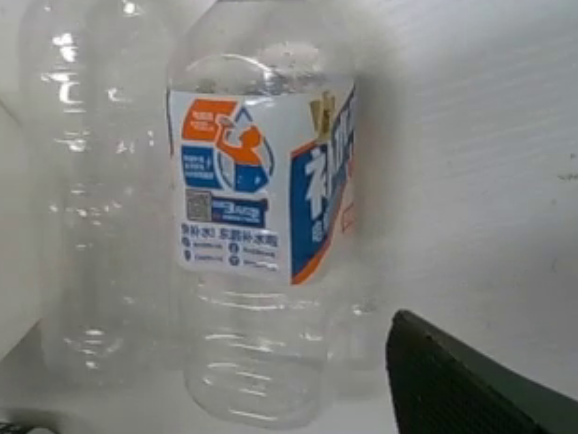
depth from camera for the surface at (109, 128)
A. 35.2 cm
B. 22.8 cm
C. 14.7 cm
A
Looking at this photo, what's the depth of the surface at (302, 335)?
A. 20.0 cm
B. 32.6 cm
B
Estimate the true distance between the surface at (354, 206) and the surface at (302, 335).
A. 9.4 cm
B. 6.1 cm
B
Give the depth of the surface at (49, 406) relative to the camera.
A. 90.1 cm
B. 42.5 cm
B
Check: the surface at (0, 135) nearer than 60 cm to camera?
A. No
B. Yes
B
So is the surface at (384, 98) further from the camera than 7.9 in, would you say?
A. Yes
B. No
A
